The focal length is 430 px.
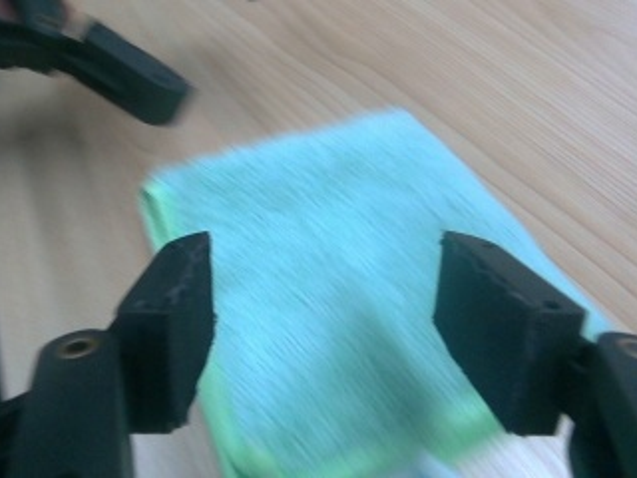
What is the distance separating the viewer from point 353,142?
0.686ft

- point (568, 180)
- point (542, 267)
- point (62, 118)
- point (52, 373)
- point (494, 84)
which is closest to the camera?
point (52, 373)

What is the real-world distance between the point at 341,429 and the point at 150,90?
0.429ft

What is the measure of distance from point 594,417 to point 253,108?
214 millimetres

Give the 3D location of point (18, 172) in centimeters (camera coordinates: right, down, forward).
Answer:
(-17.3, -3.9, 23.7)

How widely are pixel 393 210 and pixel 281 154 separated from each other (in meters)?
0.058

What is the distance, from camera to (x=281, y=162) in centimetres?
20.1

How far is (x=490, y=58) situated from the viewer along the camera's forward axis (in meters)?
0.240

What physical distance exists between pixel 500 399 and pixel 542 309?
2.0 cm

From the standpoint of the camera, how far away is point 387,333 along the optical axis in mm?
160

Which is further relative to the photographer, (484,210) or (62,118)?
(62,118)

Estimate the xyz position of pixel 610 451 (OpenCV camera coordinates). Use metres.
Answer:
(0.042, 0.031, 0.065)

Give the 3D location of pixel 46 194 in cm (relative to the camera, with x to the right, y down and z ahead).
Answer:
(-14.8, -2.4, 22.5)

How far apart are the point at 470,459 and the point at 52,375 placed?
0.127 meters

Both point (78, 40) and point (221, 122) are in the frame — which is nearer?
point (78, 40)

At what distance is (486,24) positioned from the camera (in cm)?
25.7

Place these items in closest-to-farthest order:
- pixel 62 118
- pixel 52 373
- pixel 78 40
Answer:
pixel 52 373 < pixel 78 40 < pixel 62 118

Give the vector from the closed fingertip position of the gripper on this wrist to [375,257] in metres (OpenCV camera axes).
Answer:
(0.022, 0.001, 0.064)

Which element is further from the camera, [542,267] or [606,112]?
[606,112]

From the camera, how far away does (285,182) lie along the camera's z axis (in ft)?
0.644

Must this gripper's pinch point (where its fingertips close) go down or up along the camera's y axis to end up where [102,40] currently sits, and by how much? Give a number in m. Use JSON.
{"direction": "up", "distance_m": 0.071}

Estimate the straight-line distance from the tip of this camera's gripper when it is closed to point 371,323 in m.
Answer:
0.059

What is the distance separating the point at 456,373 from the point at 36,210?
0.217 m

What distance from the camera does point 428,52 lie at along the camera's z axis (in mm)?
249

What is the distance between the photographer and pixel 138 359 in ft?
0.230

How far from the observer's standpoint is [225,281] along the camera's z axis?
0.175 meters

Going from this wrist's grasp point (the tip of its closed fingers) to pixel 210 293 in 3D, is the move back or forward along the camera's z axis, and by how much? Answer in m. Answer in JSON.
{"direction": "back", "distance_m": 0.020}
